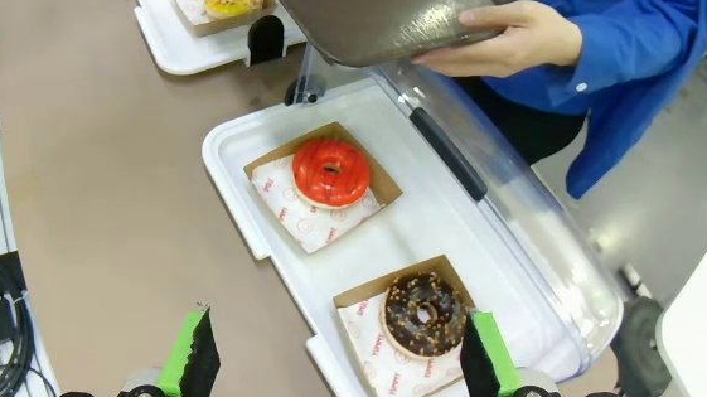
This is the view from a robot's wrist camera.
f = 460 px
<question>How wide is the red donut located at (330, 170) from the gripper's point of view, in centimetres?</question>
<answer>Approx. 8.8 centimetres.</answer>
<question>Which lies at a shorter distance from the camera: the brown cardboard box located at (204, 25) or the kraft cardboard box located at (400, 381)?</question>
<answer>The kraft cardboard box.</answer>
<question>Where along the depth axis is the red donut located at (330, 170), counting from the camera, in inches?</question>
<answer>Approx. 20.8 inches.</answer>
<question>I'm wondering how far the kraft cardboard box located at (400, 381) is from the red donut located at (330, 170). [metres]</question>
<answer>Approx. 0.247 metres.</answer>
